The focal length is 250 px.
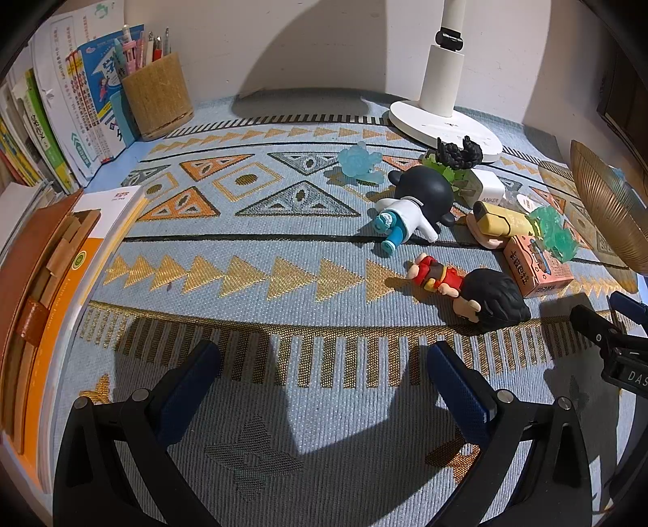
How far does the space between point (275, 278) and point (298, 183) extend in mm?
88

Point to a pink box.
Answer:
(536, 266)

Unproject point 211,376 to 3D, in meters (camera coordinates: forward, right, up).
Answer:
(0.097, -0.049, -0.047)

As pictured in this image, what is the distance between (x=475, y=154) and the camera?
0.153 meters

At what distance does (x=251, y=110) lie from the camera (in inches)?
11.51

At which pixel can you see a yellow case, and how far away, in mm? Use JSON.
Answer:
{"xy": [500, 221], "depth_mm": 130}

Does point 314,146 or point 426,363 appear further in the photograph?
point 314,146

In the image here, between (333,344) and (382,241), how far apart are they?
72 millimetres

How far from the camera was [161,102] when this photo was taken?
0.237m

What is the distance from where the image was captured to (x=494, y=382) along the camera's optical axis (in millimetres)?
99

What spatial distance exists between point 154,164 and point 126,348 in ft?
0.718

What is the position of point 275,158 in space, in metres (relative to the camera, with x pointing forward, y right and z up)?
(0.210, -0.042, 0.103)

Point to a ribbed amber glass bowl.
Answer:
(608, 211)

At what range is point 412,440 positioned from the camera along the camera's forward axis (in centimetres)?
8.8

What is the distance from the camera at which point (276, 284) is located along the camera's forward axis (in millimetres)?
135

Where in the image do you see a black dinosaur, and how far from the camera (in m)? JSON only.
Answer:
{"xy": [459, 152], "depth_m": 0.155}

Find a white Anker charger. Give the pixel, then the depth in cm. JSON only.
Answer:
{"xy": [488, 188], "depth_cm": 15.3}

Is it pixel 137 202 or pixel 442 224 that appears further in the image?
pixel 137 202

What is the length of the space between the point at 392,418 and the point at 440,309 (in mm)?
64

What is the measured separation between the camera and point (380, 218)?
0.419 feet

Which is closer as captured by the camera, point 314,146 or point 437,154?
point 437,154

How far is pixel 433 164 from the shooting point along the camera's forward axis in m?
0.170

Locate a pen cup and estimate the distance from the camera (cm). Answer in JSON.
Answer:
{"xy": [158, 93], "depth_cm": 22.4}
